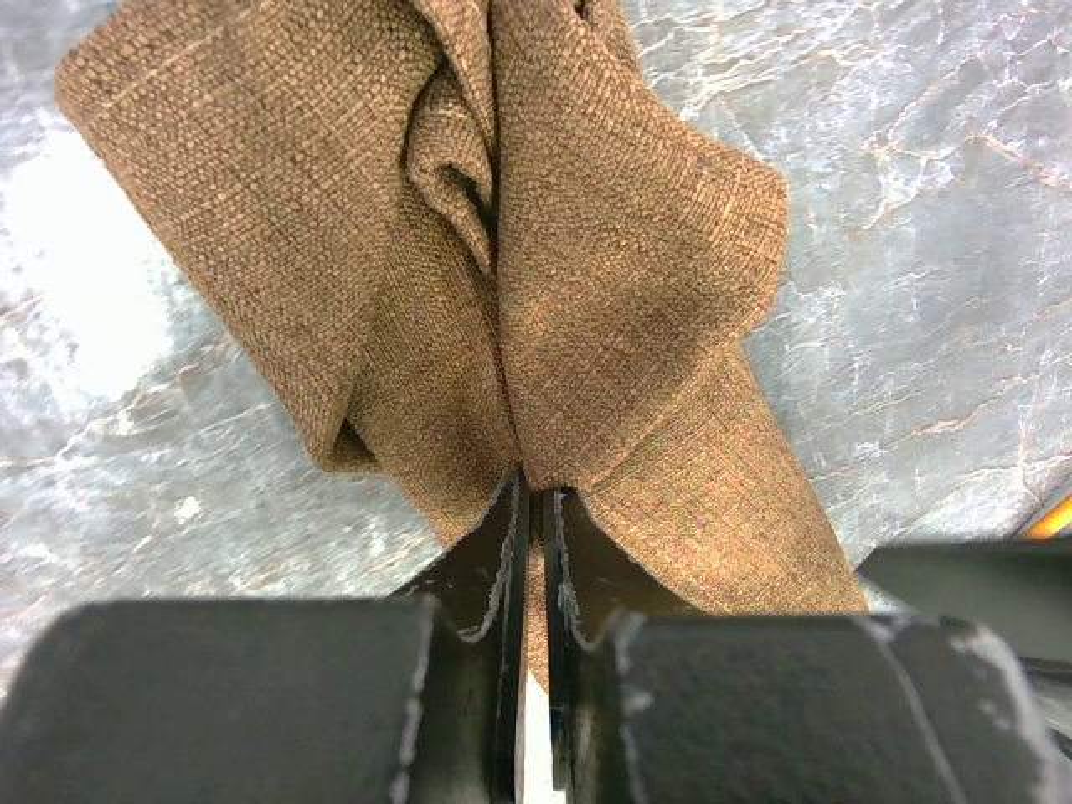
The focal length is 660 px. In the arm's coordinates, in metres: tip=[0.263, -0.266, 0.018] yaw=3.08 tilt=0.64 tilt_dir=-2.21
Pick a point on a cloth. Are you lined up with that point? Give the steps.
Cloth: pixel (481, 263)
Where the gripper would land if lowered straight down: (523, 469)
Offset right in the image ≈ -0.011 m
Offset up in the image ≈ 0.050 m
Image right, in the arm's axes = (cos(yaw), sin(yaw)) = (cos(3.08), sin(3.08)) = (-0.998, 0.062)
Image up, in the arm's axes = (-sin(yaw), cos(yaw)) = (-0.062, -0.998)
Move = offset right * image right + offset up * image up = -0.011 * (-0.998, 0.062) + 0.050 * (-0.062, -0.998) = (0.008, -0.051) m
Target = tip + move = (0.263, -0.266) + (0.008, -0.051) = (0.271, -0.317) m
Length of the move = sqrt(0.008^2 + (-0.051)^2) = 0.052 m
Lined up (within 0.02 m)? 0.052 >= 0.02, so no
